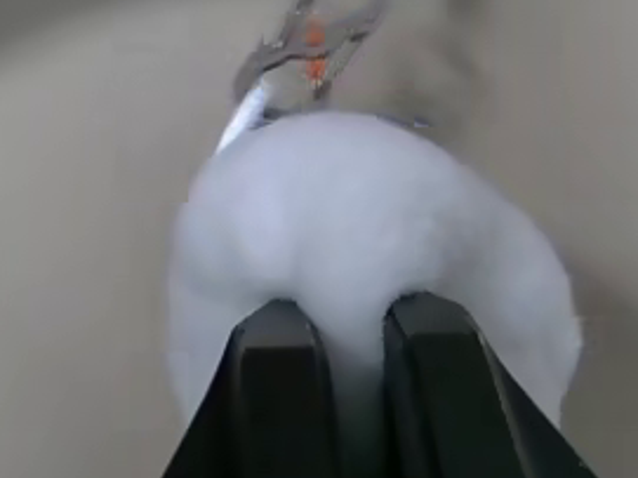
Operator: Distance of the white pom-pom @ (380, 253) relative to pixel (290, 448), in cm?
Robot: 2.6
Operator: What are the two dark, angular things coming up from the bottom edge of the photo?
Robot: They are the two fingers of the gripper.
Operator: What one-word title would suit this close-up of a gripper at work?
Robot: Grasp
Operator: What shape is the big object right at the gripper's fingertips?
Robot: Roughly round, with soft edges
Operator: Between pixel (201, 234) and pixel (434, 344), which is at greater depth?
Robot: pixel (201, 234)
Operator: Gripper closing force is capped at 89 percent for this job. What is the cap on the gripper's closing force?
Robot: 89 percent
